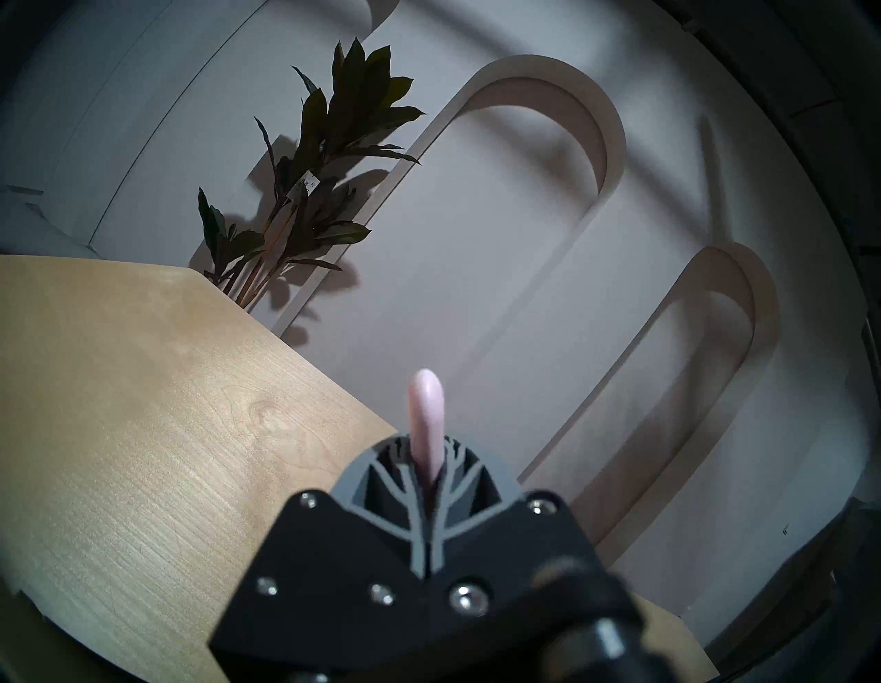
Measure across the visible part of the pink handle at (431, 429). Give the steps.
Actual span ≈ 1.1 cm
Edges: (409, 429), (445, 429)
Apparent span = 445 − 409 = 36 px
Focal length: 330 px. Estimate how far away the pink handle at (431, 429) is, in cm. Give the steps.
Distance = focal length × actual span ÷ apparent span = 330 × 1.1 ÷ 36 = 10.1 cm
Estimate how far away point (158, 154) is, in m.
1.592
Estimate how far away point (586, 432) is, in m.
1.908
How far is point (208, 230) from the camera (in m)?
1.145
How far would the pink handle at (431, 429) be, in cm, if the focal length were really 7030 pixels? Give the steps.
Distance = focal length × actual span ÷ apparent span = 7030 × 1.1 ÷ 36 = 214.8 cm
